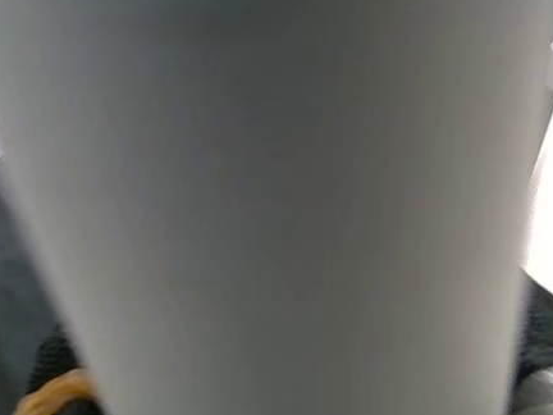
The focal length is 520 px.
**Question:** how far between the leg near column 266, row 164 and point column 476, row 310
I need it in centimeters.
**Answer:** I get 2.8 cm.

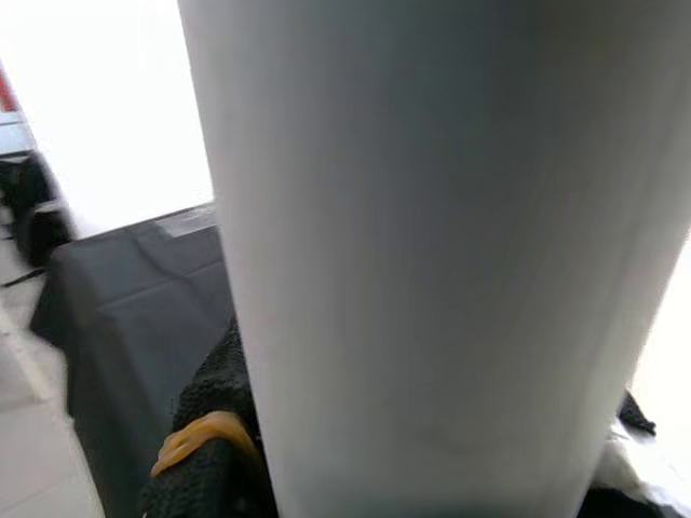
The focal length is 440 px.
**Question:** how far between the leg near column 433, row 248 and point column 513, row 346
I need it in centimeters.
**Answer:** I get 1.6 cm.

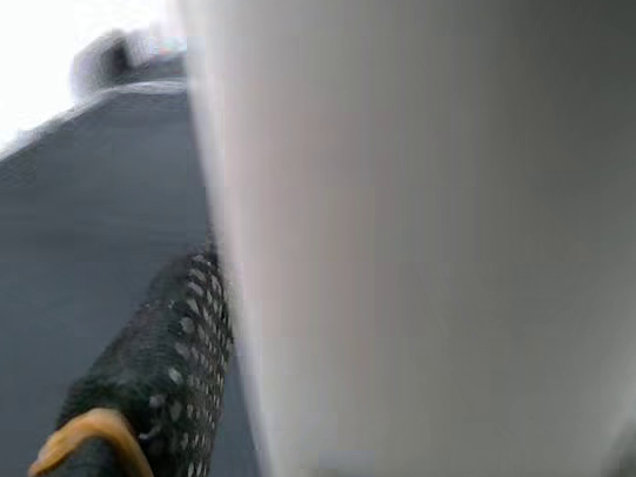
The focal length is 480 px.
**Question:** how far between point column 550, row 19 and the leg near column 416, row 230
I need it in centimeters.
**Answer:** I get 2.1 cm.

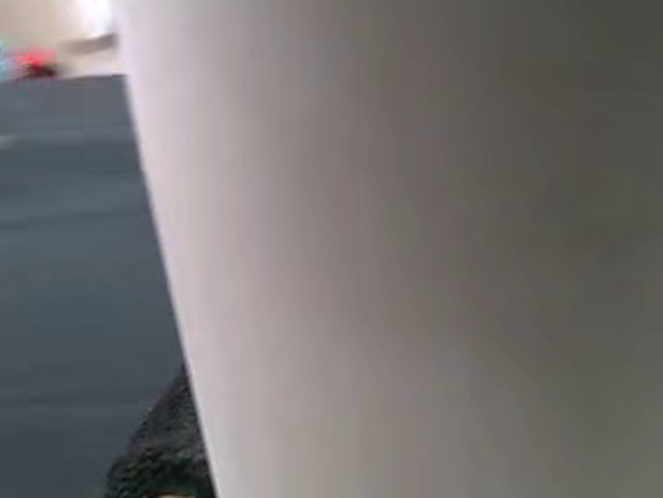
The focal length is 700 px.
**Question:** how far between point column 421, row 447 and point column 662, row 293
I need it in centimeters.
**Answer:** I get 2.1 cm.

